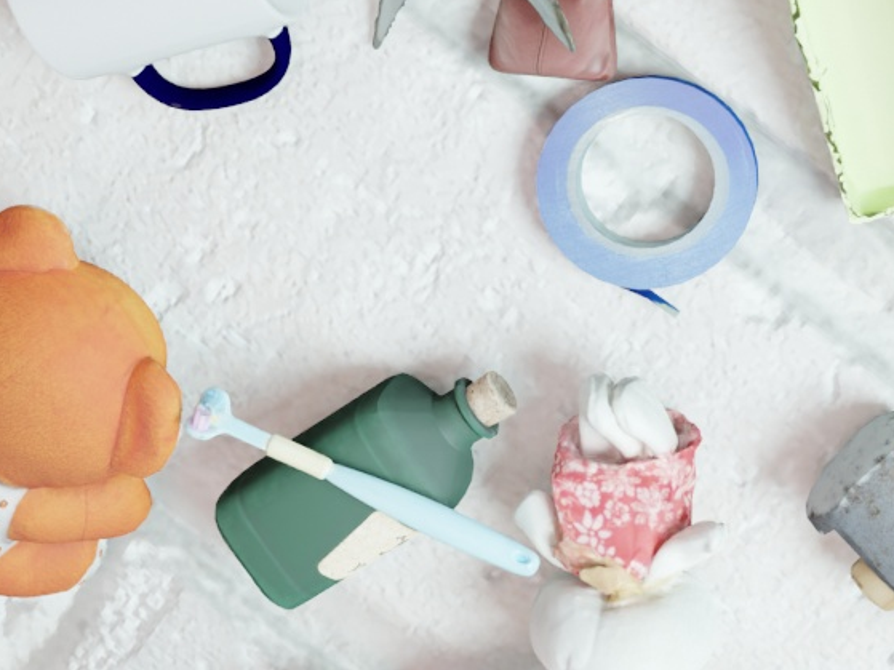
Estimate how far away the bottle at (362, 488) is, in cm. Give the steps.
Edges: (187, 430), (510, 386)
Real size ≈ 14.2 cm
Size in pixels = √((510 - 187)² + (430 - 386)²) = 326 px
Focal length ≈ 1470 px
Depth = focal length × real size / size in pixels = 1470 × 14.2 / 326 = 64.0 cm
